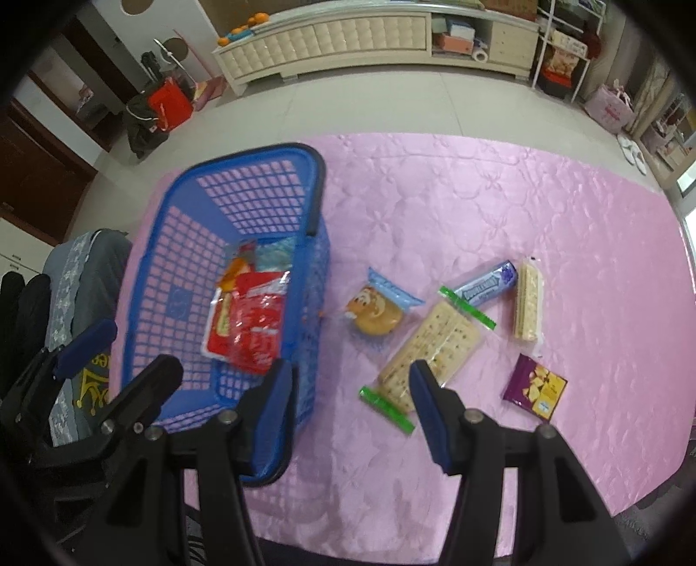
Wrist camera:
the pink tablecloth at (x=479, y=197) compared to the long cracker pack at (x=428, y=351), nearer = long cracker pack
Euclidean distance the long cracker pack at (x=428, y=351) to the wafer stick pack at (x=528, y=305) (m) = 0.112
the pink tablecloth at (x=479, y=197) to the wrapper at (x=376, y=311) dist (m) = 0.196
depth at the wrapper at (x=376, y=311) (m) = 0.248
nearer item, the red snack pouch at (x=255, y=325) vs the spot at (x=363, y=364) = red snack pouch at (x=255, y=325)
